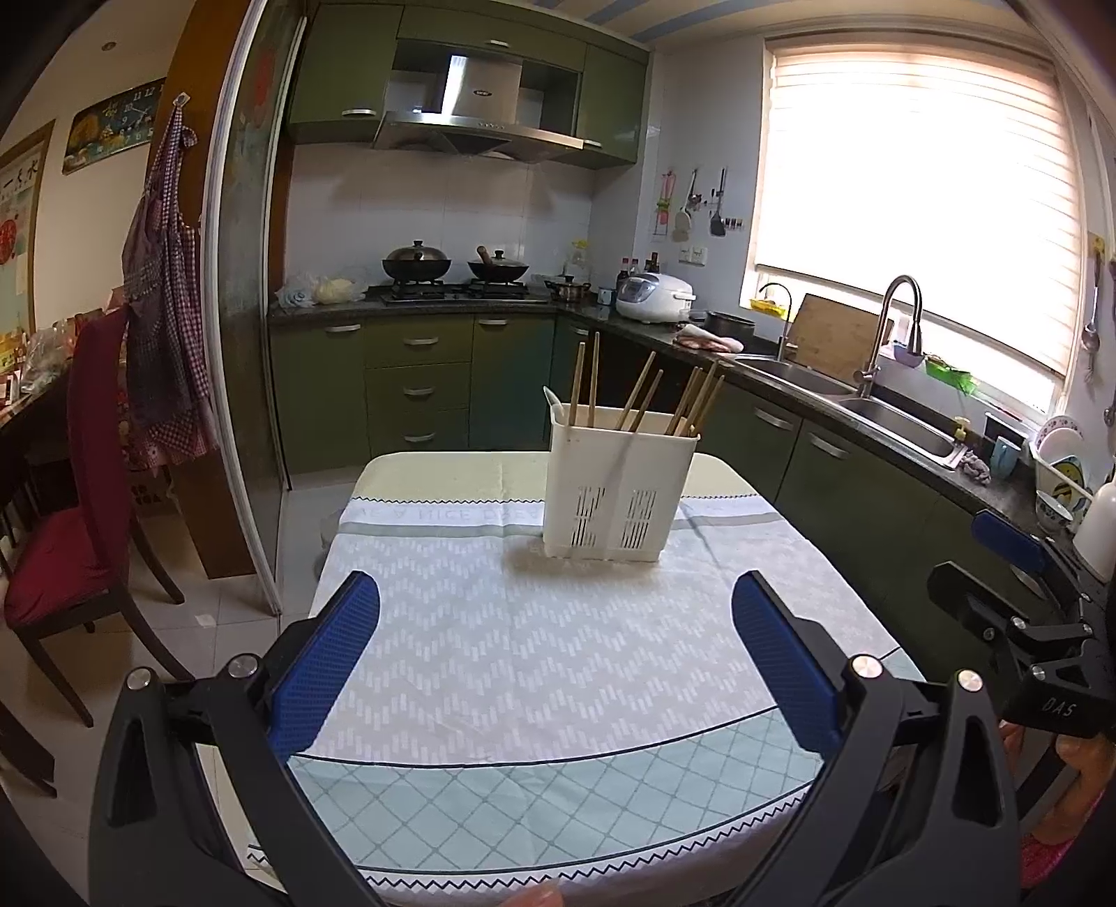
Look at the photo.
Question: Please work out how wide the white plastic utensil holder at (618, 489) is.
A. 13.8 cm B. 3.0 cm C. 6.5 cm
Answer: A

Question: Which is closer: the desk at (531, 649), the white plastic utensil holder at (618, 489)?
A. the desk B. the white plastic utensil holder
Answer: A

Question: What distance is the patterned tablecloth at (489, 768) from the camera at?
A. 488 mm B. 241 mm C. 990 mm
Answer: B

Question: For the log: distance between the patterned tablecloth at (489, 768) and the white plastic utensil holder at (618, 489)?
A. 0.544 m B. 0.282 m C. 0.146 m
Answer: B

